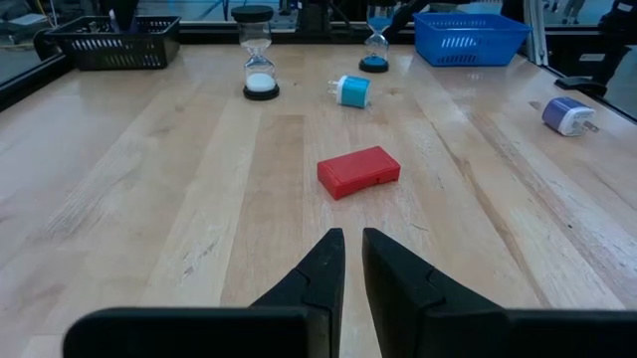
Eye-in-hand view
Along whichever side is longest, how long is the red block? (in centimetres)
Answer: 6.4 centimeters
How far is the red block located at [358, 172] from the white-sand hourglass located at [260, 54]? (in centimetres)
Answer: 21.8 centimeters
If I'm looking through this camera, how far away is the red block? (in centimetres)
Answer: 25.7 centimeters
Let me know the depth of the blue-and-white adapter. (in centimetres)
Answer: 37.0 centimeters
